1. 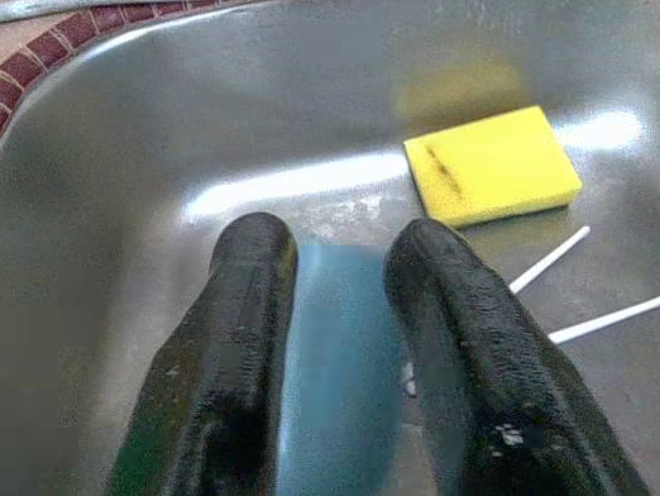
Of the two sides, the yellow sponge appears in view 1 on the right.
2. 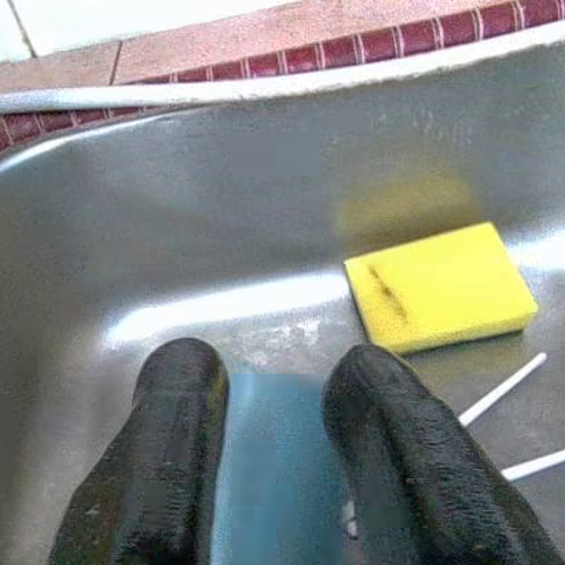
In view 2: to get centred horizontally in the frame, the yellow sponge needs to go left.
